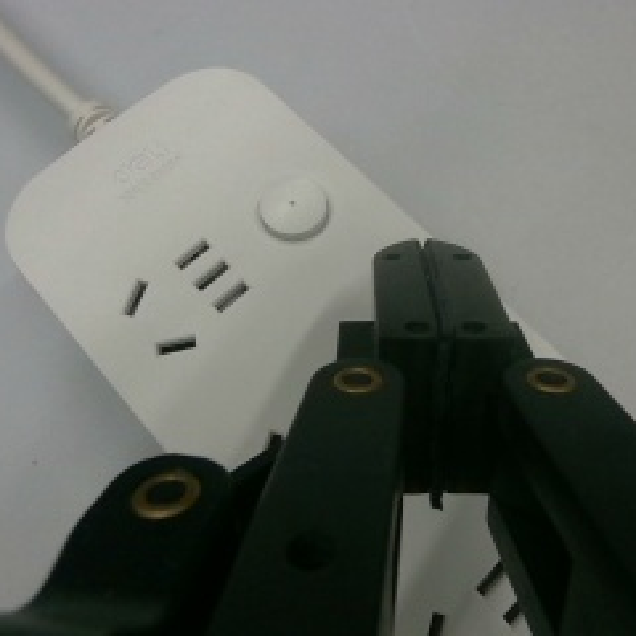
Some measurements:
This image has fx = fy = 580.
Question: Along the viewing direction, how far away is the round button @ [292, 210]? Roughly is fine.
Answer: 12 centimetres.

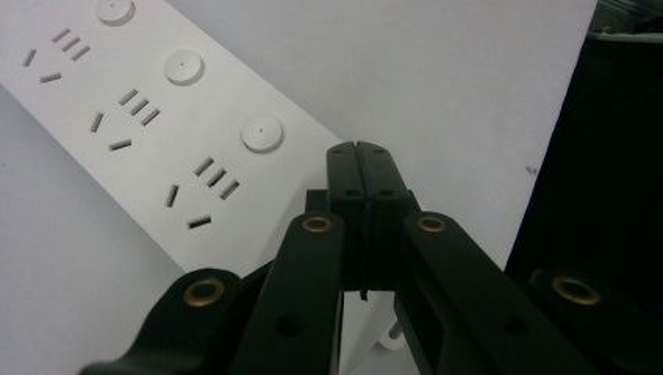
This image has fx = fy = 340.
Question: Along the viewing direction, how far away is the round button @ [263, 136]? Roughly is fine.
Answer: 12 centimetres.

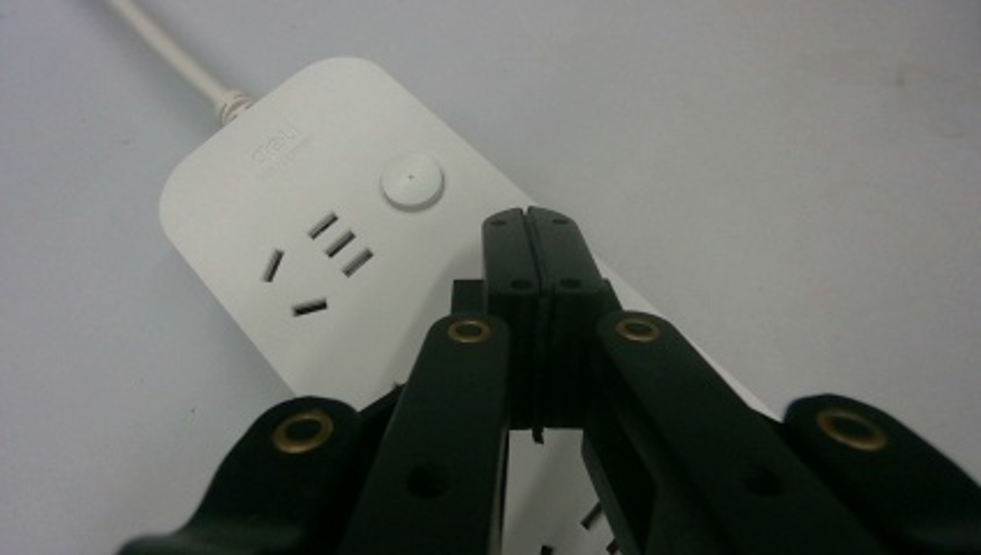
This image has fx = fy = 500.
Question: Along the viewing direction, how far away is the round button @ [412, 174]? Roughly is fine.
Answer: 12 centimetres.

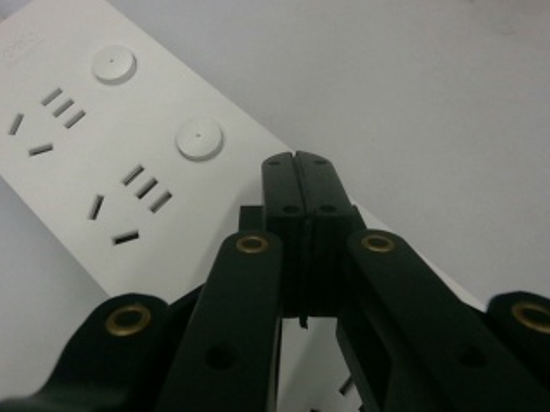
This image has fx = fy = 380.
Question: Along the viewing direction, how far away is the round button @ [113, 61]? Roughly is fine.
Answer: 13 centimetres.

